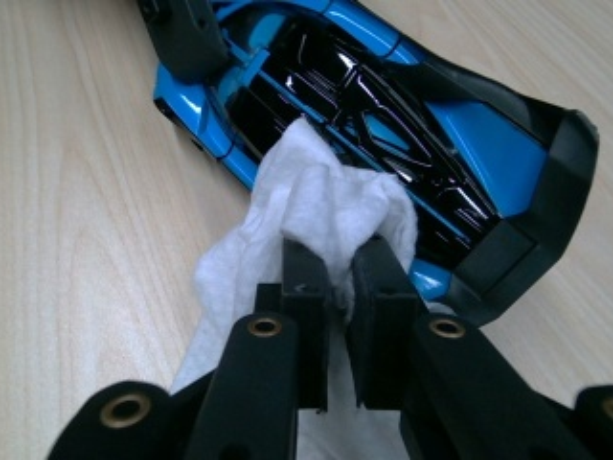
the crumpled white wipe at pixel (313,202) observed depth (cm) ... 8.7
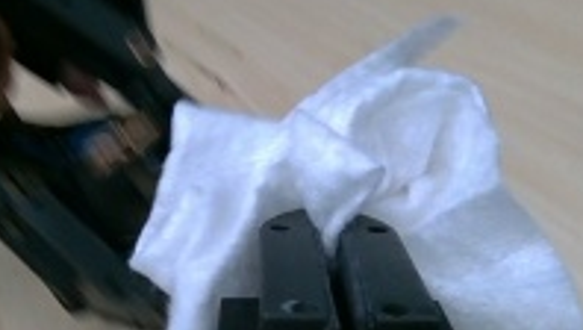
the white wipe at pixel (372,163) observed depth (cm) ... 10.6
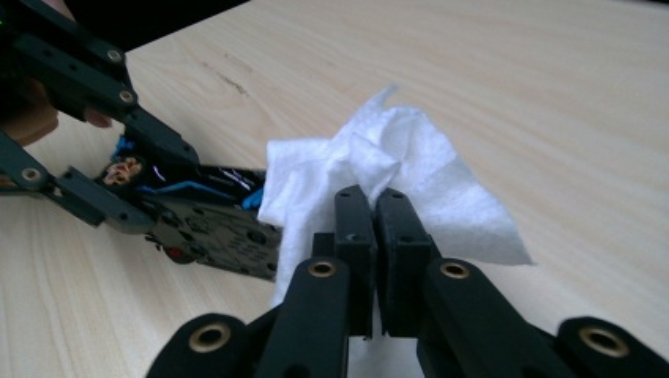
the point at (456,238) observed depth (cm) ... 10.5
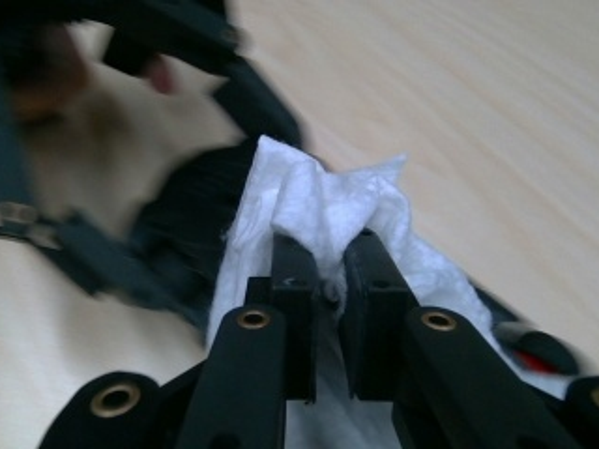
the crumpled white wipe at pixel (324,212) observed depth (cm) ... 9.4
